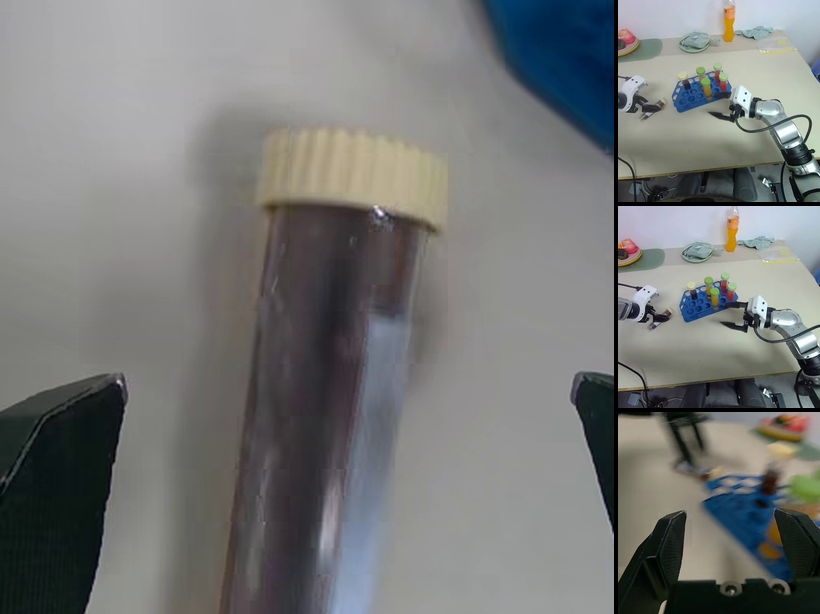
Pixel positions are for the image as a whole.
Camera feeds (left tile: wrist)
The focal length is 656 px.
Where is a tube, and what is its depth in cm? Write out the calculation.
Pixel: (331, 470)
Edges: (244, 421), (396, 435)
Size in pixels = sqrt((396 - 244)^2 + (435 - 421)^2) = 153 px
Actual size: about 2.8 cm
Distance from the camera = focal length * actual size / size in pixels = 656 * 2.8 / 153 = 12.0 cm
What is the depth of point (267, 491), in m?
0.12
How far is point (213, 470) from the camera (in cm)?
12.9
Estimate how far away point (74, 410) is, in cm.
8.2
